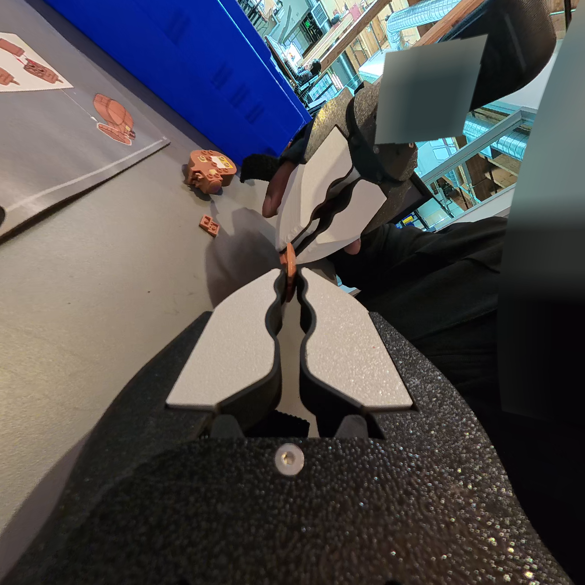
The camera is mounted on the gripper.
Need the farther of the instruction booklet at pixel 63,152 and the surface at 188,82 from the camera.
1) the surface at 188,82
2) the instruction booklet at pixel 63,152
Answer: 1
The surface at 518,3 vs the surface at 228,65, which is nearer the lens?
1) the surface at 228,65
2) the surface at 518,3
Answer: 2
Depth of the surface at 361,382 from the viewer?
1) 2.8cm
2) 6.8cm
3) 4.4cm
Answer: 2
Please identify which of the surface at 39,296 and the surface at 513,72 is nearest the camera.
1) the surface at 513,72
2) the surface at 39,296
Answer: 2
